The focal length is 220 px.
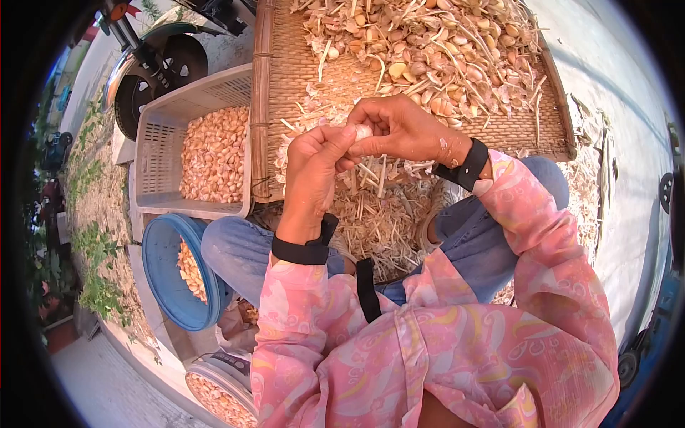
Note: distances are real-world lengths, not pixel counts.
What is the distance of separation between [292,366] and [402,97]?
0.32m

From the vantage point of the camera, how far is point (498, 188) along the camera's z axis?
0.21 meters

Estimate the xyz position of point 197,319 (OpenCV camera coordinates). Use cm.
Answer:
(-49.2, 30.8, 49.2)

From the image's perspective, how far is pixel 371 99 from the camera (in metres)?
0.21

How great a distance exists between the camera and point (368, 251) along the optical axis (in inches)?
26.39

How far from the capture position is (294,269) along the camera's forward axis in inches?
9.28

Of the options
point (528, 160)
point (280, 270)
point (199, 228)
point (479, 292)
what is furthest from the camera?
point (199, 228)

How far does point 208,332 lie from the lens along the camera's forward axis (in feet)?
3.36

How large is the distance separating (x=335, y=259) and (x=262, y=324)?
312 millimetres

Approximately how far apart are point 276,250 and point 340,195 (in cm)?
45.4

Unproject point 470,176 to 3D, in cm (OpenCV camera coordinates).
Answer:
(12.4, -4.7, 21.2)

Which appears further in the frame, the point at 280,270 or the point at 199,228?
the point at 199,228

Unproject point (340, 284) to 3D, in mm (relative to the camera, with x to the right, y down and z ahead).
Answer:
(-29, 117, 383)

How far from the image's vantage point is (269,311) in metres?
0.24

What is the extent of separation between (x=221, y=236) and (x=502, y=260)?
1.586 feet

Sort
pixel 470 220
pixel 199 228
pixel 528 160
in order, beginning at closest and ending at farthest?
pixel 528 160 < pixel 470 220 < pixel 199 228

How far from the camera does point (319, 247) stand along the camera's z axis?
25.2 centimetres

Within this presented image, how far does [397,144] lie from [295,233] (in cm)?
14.1

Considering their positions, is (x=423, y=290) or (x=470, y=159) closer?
(x=470, y=159)

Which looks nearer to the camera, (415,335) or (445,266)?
(415,335)

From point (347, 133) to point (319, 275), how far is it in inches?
6.84

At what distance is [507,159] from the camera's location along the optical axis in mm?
210

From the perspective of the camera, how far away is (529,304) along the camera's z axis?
0.21m
